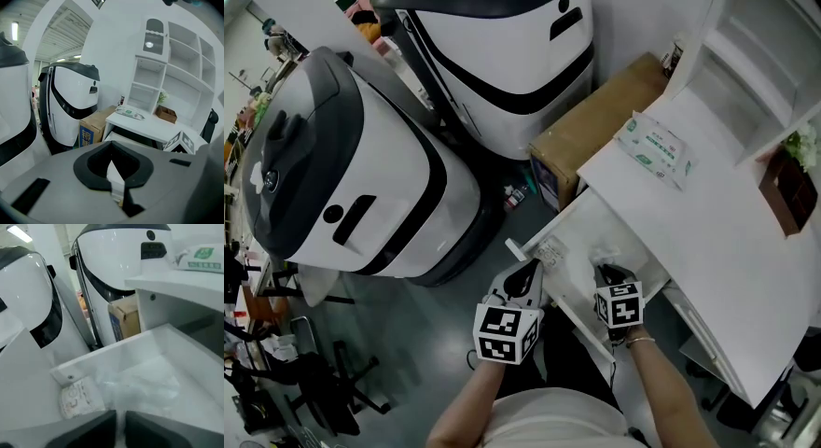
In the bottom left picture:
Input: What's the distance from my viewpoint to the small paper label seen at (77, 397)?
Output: 212 millimetres.
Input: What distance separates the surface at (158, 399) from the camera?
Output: 196 millimetres.
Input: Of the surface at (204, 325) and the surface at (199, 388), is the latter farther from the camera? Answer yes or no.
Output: No.
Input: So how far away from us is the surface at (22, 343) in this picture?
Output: 186 millimetres.
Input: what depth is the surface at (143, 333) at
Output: 265 millimetres.
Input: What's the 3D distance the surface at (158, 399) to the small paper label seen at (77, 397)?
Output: 162 millimetres.
